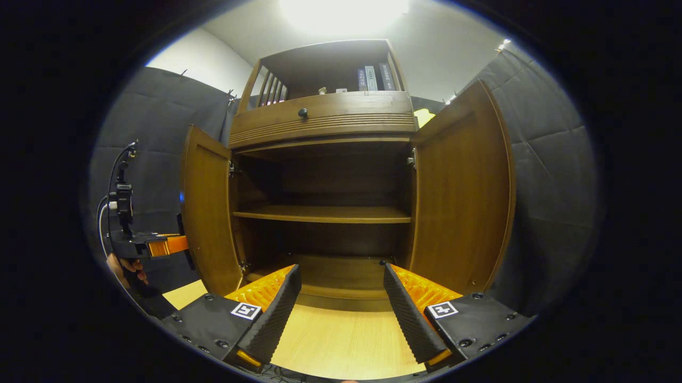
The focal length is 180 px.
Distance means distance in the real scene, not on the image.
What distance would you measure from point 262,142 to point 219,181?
0.626ft

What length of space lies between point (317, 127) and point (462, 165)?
343 millimetres

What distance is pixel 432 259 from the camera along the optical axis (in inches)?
10.43

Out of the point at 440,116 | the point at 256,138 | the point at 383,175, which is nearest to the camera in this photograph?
the point at 440,116

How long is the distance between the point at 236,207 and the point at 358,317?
0.59 m

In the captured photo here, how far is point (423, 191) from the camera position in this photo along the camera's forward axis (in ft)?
1.08

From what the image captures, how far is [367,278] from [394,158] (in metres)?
0.56

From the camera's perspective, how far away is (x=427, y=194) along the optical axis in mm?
315

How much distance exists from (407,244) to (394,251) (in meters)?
0.33

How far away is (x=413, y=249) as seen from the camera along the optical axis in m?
0.37

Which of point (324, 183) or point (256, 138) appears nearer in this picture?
point (256, 138)

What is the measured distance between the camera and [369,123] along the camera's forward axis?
0.38 m

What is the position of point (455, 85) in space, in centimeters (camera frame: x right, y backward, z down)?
(91.6, -86.5, -101.4)

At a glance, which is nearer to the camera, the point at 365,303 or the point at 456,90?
the point at 365,303

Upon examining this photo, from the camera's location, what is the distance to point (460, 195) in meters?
0.19

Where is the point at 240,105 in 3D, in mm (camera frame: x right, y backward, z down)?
(-362, -450, -365)

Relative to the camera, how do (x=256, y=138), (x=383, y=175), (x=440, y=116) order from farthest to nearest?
(x=383, y=175) > (x=256, y=138) > (x=440, y=116)

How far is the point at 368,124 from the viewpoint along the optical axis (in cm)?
37.6

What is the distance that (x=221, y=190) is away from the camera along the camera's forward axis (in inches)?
17.10

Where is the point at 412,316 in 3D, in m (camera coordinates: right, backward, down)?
(0.038, -0.065, 0.075)

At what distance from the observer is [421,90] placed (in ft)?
3.59

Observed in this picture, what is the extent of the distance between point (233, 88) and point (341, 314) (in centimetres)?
193.7

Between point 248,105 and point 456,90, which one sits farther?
point 456,90
